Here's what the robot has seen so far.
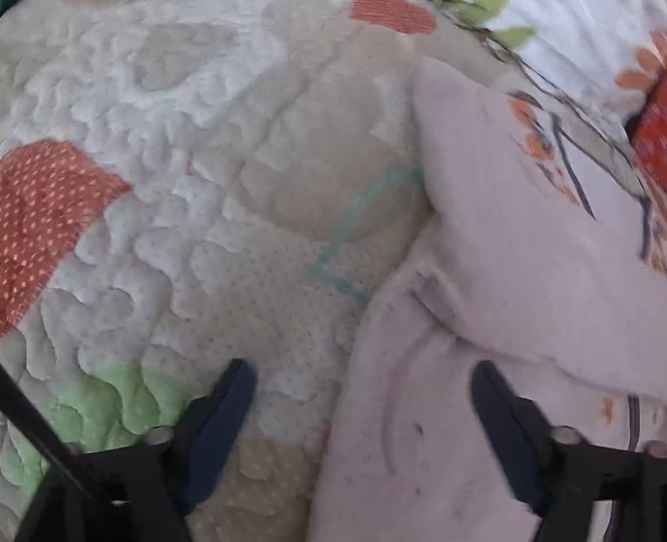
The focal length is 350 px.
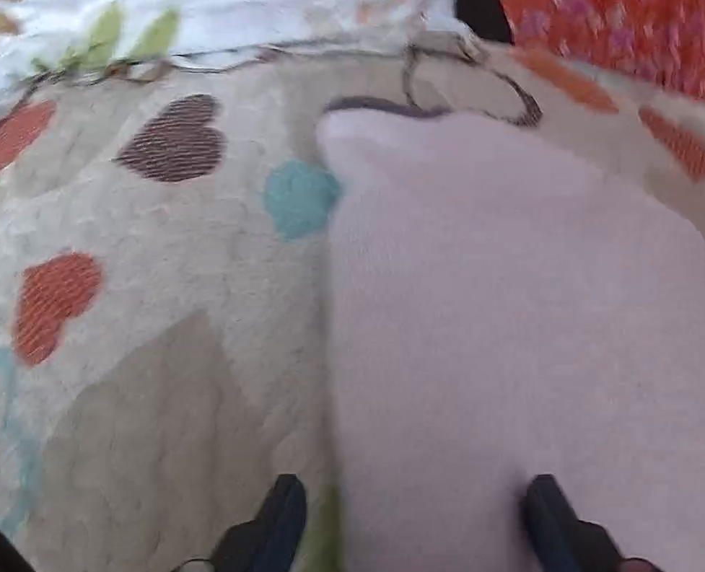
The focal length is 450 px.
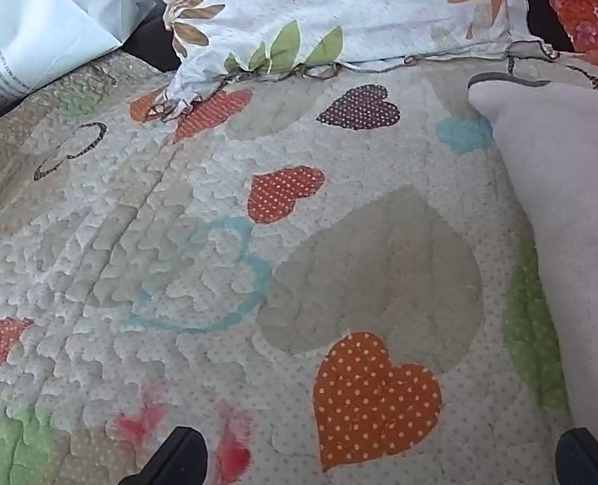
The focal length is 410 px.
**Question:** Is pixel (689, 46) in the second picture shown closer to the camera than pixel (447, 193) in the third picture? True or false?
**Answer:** False

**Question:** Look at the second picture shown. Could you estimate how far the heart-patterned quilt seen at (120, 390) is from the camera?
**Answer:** 165mm

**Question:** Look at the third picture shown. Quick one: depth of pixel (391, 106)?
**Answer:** 338mm

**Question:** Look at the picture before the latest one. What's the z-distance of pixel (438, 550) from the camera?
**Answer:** 106mm

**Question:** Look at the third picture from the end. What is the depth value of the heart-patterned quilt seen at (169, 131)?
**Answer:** 136mm

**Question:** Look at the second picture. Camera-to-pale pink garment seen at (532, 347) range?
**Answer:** 144mm

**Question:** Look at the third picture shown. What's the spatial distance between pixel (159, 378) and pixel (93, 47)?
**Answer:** 596mm

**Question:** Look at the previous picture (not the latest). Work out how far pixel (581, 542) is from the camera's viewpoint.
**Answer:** 74mm

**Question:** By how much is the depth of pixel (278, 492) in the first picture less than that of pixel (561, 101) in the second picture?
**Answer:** 197mm

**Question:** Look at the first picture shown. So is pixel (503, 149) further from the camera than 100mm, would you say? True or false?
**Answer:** True

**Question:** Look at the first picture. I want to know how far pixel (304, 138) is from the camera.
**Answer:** 166mm

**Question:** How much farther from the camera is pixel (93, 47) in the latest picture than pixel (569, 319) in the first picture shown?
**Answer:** 371mm

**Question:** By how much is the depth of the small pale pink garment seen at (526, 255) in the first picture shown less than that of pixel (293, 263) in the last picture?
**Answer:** 37mm

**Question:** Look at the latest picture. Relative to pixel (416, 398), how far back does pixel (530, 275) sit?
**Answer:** 26mm

